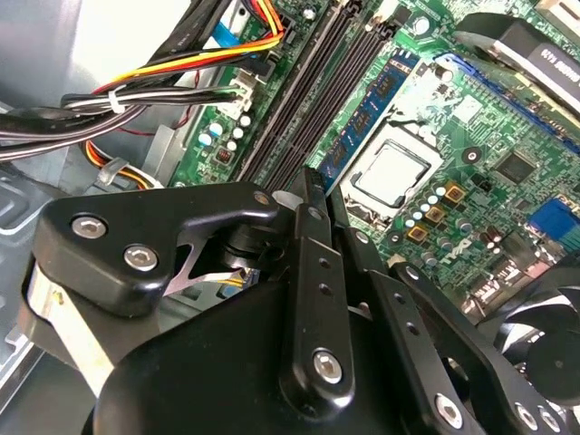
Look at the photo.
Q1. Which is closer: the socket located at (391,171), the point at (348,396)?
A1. The point at (348,396).

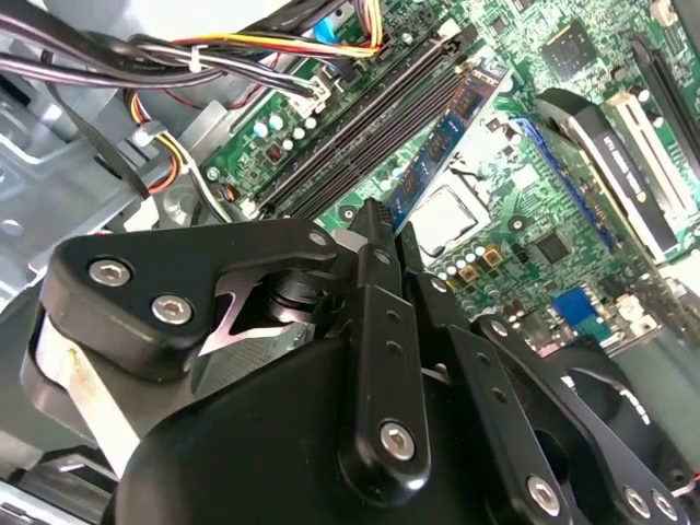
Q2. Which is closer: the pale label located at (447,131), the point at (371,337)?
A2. The point at (371,337).

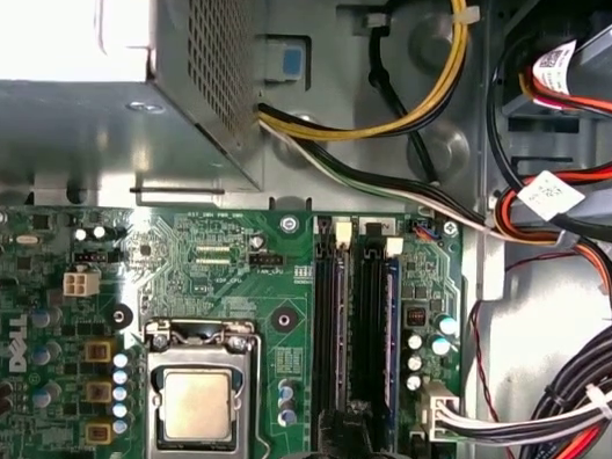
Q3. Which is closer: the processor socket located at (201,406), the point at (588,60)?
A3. The point at (588,60).

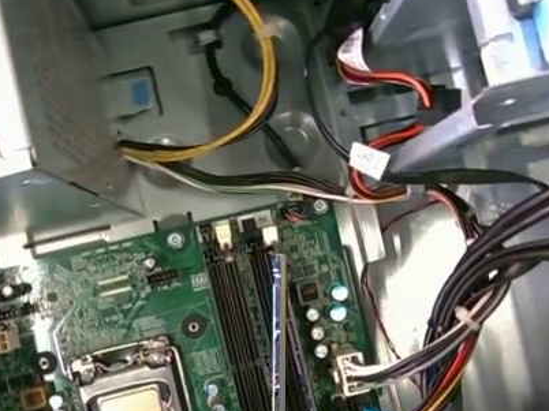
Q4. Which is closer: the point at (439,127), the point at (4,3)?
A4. The point at (4,3).

